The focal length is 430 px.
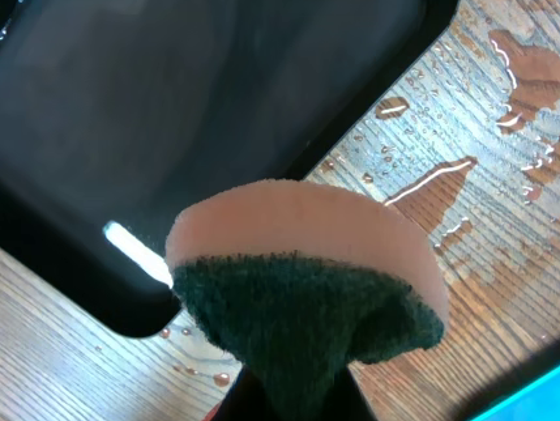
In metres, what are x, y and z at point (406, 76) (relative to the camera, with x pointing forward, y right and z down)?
(0.236, 0.072, -0.076)

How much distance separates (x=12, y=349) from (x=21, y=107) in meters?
0.190

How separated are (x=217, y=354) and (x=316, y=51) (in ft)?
0.719

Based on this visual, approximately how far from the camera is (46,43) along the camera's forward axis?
0.806ft

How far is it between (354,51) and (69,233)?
0.704 ft

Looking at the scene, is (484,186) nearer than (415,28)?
No

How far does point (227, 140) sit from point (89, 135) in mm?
86

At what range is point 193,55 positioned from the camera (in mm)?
240

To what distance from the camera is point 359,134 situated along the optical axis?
0.819 feet

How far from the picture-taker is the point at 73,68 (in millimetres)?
249

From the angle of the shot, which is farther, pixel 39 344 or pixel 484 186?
pixel 39 344

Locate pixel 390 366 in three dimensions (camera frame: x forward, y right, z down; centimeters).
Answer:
(30.1, 8.0, 11.2)

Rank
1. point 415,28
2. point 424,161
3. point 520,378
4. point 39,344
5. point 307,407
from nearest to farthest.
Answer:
point 307,407, point 415,28, point 424,161, point 520,378, point 39,344

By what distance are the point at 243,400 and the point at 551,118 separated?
0.249 meters

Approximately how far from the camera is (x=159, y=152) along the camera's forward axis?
0.261m

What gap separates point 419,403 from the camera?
0.309 m

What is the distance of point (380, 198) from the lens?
26.1cm

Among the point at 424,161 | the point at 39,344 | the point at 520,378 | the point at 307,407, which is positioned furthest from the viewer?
the point at 39,344

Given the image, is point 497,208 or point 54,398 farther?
point 54,398

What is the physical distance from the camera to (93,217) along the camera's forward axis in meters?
0.281

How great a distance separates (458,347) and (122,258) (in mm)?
239

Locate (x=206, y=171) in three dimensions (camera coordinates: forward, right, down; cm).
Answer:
(26.2, -4.5, -2.4)

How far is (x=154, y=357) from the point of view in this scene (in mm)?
319
